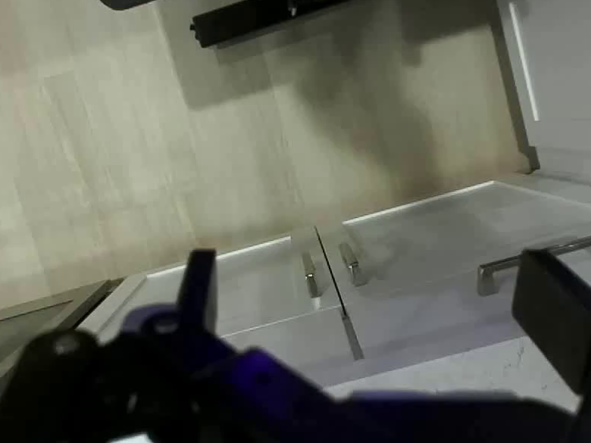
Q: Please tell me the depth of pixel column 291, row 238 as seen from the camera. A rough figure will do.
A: approximately 1.2 meters
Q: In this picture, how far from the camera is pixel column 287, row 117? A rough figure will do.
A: approximately 1.4 meters
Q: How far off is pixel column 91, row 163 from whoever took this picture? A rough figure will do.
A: approximately 1.4 meters
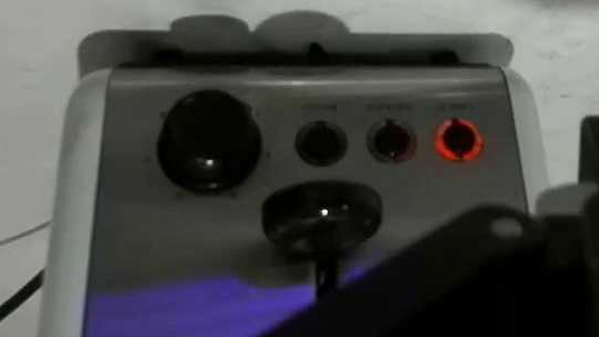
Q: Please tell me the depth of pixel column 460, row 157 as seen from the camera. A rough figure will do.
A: approximately 0.3 meters
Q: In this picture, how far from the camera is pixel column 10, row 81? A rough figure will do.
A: approximately 0.3 meters
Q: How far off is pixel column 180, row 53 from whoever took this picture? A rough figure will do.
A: approximately 0.3 meters
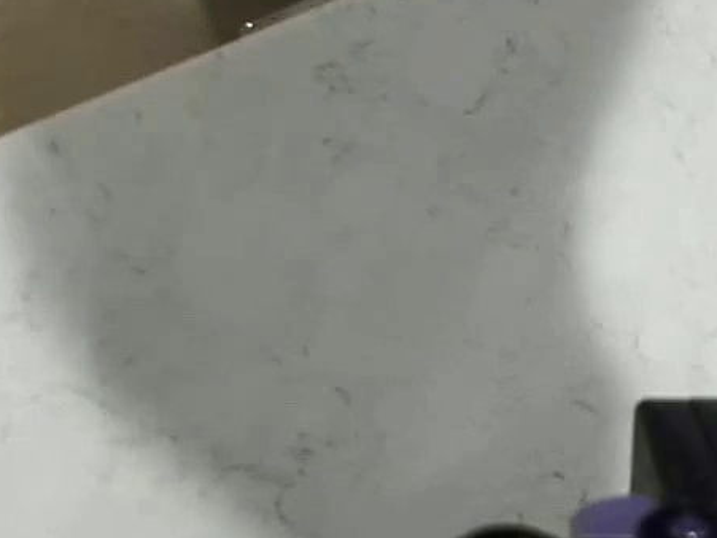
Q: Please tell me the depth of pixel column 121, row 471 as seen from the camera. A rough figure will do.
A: approximately 0.3 meters
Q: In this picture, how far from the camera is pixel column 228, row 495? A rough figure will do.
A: approximately 0.3 meters
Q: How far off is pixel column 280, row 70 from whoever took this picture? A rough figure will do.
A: approximately 0.3 meters
